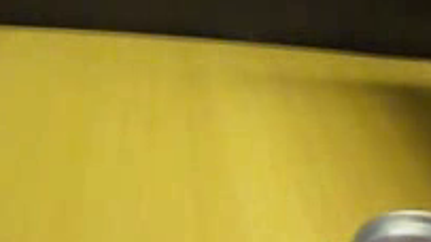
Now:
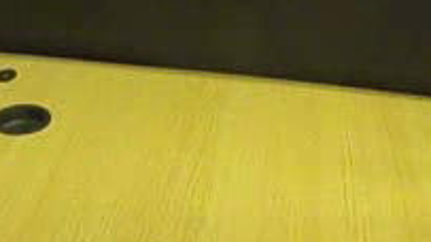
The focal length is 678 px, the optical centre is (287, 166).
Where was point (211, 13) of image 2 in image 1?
out of view
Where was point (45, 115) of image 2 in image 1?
out of view
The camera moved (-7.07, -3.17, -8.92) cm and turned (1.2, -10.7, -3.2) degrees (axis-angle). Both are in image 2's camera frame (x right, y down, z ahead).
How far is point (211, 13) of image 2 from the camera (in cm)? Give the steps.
Match in image 1: out of view, so can't triangulate
Depth by eye ~ 57.7 cm
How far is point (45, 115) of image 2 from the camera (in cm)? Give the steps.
Match in image 1: out of view, so can't triangulate
Depth by eye ~ 55.4 cm
